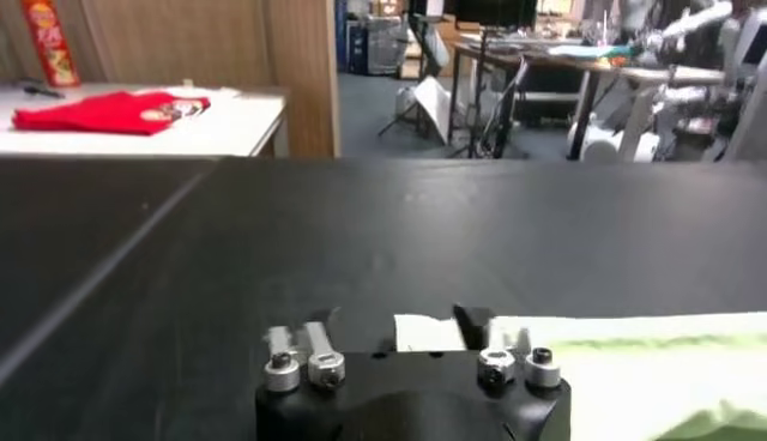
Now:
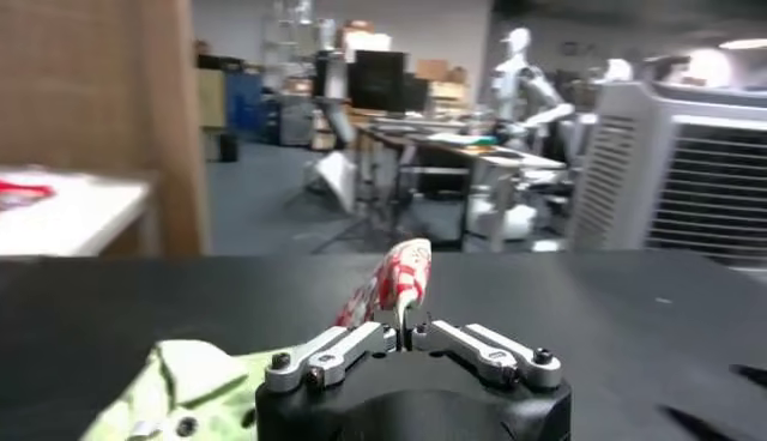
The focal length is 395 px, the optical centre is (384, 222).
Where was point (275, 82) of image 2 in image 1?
[360, 5]
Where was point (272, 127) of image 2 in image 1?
[358, 56]
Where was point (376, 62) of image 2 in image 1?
out of view
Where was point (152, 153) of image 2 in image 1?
[275, 72]
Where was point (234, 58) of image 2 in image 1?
out of view
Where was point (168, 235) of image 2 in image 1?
[297, 152]
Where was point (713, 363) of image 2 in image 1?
out of view
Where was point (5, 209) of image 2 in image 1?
[179, 117]
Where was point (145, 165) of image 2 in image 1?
[268, 85]
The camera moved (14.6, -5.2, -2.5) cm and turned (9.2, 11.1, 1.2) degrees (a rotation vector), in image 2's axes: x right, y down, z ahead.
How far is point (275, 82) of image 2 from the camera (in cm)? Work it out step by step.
In image 1: (360, 5)
Lens distortion: small
Corrected for the turn = (360, 5) rotated by (-9.2, -11.1, -1.2) degrees = (282, 78)
Disparity in x = 282 − 275 = 7 px, too small to triangulate
Depth ≈ 677.5 cm
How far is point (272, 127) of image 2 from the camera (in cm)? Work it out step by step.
In image 1: (358, 56)
Lens distortion: small
Corrected for the turn = (358, 56) rotated by (-9.2, -11.1, -1.2) degrees = (280, 124)
Disparity in x = 280 − 272 = 8 px, too small to triangulate
Depth ≈ 661.6 cm
